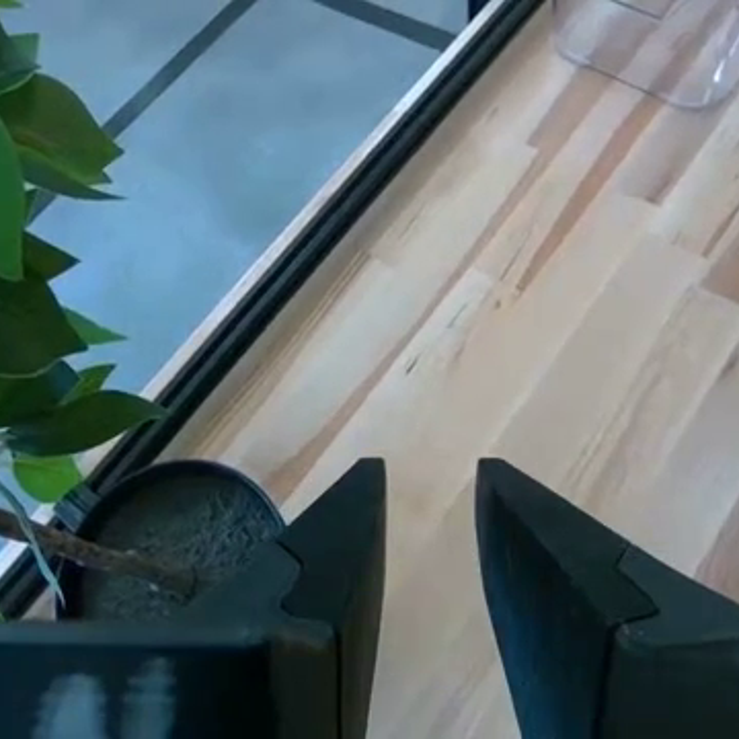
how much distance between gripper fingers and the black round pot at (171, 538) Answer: Distance is 27.5 cm.
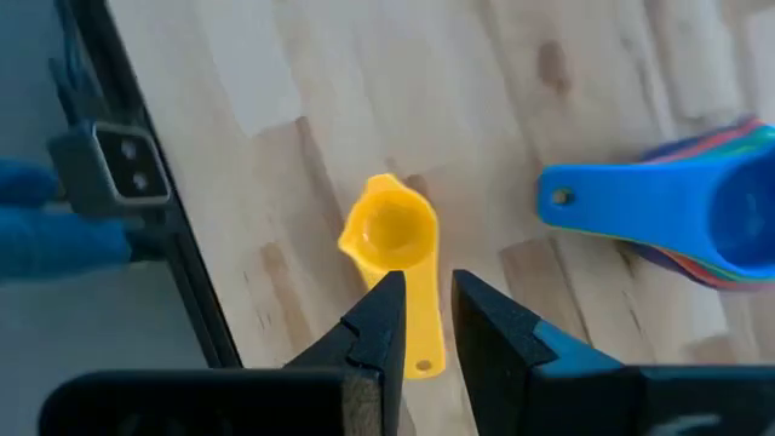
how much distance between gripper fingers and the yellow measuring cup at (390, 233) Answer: Distance is 13.4 cm.
